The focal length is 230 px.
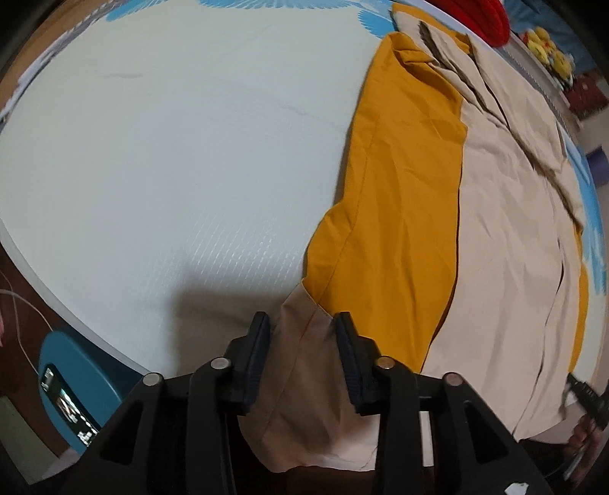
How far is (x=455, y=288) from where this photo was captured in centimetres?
14.8

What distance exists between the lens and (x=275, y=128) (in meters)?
0.150

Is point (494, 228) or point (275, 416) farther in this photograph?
point (494, 228)

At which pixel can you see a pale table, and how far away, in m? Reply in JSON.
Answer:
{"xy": [183, 152], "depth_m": 0.136}

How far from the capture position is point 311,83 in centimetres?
16.4

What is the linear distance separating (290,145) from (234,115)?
0.051m

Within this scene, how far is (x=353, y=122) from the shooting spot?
16.1cm

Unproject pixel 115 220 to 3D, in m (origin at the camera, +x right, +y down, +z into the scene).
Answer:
(-0.129, -0.025, 0.122)

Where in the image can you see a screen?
(69, 392)

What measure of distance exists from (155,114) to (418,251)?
0.224m

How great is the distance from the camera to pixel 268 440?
0.338ft

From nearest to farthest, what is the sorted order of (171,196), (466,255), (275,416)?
(275,416) < (171,196) < (466,255)

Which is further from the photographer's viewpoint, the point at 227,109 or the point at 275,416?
the point at 227,109

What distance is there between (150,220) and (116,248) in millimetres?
32

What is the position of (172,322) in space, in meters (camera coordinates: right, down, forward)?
(-0.079, 0.039, 0.122)

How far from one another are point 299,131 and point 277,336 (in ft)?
0.450

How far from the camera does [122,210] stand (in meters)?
0.123

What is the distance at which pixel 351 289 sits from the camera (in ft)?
0.395

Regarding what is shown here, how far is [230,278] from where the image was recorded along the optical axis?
0.131m
